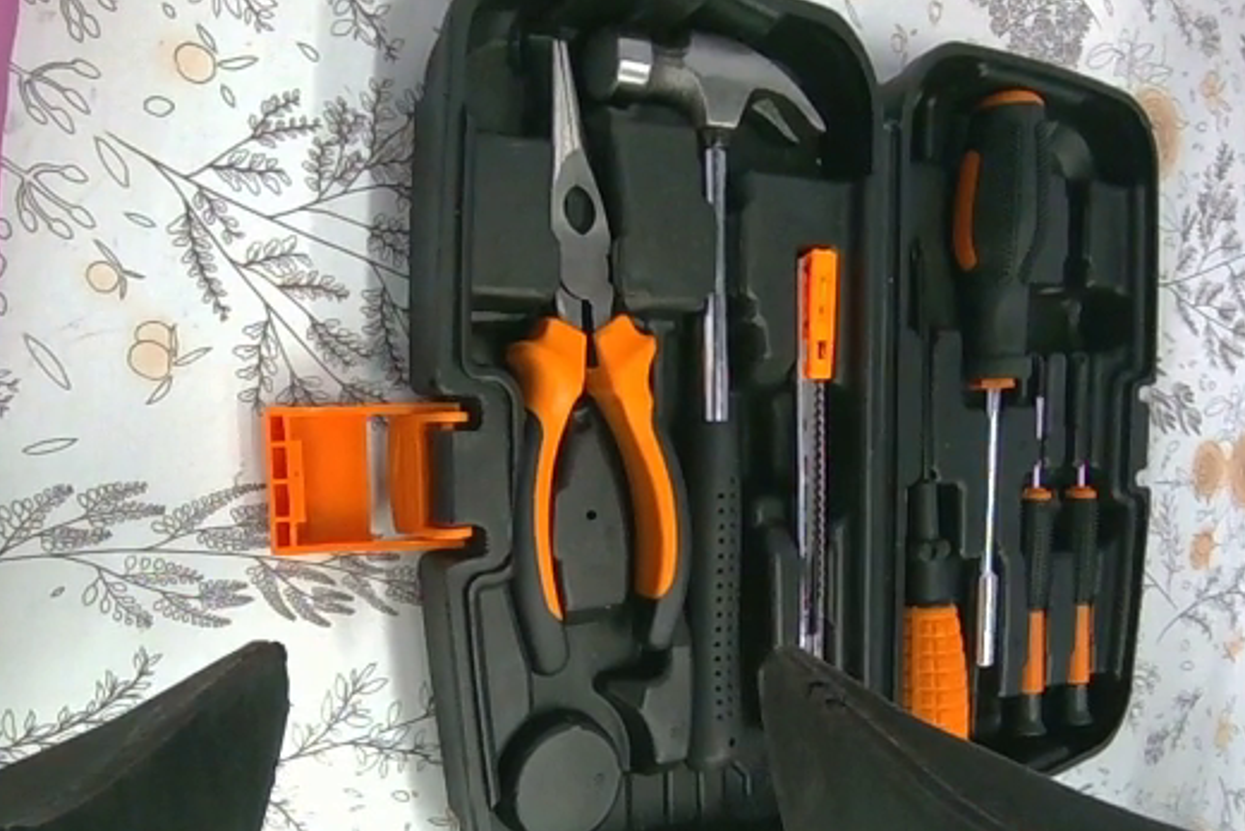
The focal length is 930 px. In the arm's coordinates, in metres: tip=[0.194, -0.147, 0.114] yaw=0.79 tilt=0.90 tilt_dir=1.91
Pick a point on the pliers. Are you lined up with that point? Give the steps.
Pliers: at (590, 350)
Going straight down, the gripper lands at: (327, 584)
Gap right in the picture ≈ 0.066 m
Gap up in the picture ≈ 0.061 m
Picture right, in the arm's axes = (cos(yaw), sin(yaw)) = (cos(0.79), sin(0.79)) = (0.704, 0.710)
Picture up, in the arm's axes = (-sin(yaw), cos(yaw)) = (-0.710, 0.704)
Move = gap right × picture right + gap up × picture up = 0.066 × (0.704, 0.710) + 0.061 × (-0.710, 0.704) = (0.003, 0.090) m
Goal = tip + move = (0.194, -0.147) + (0.003, 0.090) = (0.197, -0.057) m
Length of the move = √(0.003² + 0.090²) = 0.090 m
Lined up (within 0.02 m)? 0.090 ≥ 0.02, so no
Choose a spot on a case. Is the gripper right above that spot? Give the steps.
Case: at (590, 822)
Going straight down, the gripper lands at: (327, 584)
Gap right in the picture ≈ 0.070 m
Gap up in the picture ≈ -0.071 m
Picture right, in the arm's axes = (cos(yaw), sin(yaw)) = (cos(0.79), sin(0.79)) = (0.704, 0.710)
Picture up, in the arm's axes = (-sin(yaw), cos(yaw)) = (-0.710, 0.704)
Move = gap right × picture right + gap up × picture up = 0.070 × (0.704, 0.710) + (-0.071) × (-0.710, 0.704) = (0.100, 0.000) m
Goal = tip + move = (0.194, -0.147) + (0.100, 0.000) = (0.294, -0.147) m
Length of the move = √(0.100² + 0.000²) = 0.100 m
Lined up (within 0.02 m)? 0.100 ≥ 0.02, so no
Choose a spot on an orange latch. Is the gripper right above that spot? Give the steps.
Orange latch: at (324, 475)
Going straight down, the gripper lands at: (327, 584)
Gap right in the picture ≈ -0.003 m
Gap up in the picture ≈ 0.028 m
Picture right, in the arm's axes = (cos(yaw), sin(yaw)) = (cos(0.79), sin(0.79)) = (0.704, 0.710)
Picture up, in the arm's axes = (-sin(yaw), cos(yaw)) = (-0.710, 0.704)
Move = gap right × picture right + gap up × picture up = -0.003 × (0.704, 0.710) + 0.028 × (-0.710, 0.704) = (-0.022, 0.018) m
Goal = tip + move = (0.194, -0.147) + (-0.022, 0.018) = (0.172, -0.129) m
Length of the move = √((-0.022)² + 0.018²) = 0.028 m
Lined up (within 0.02 m)? 0.028 ≥ 0.02, so no
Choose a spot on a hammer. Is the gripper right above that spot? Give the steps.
Hammer: at (712, 80)
Going straight down, the gripper lands at: (327, 584)
Gap right in the picture ≈ 0.102 m
Gap up in the picture ≈ 0.137 m
Picture right, in the arm's axes = (cos(yaw), sin(yaw)) = (cos(0.79), sin(0.79)) = (0.704, 0.710)
Picture up, in the arm's axes = (-sin(yaw), cos(yaw)) = (-0.710, 0.704)
Move = gap right × picture right + gap up × picture up = 0.102 × (0.704, 0.710) + 0.137 × (-0.710, 0.704) = (-0.025, 0.169) m
Goal = tip + move = (0.194, -0.147) + (-0.025, 0.169) = (0.169, 0.022) m
Length of the move = √((-0.025)² + 0.169²) = 0.171 m
Lined up (within 0.02 m)? 0.171 ≥ 0.02, so no
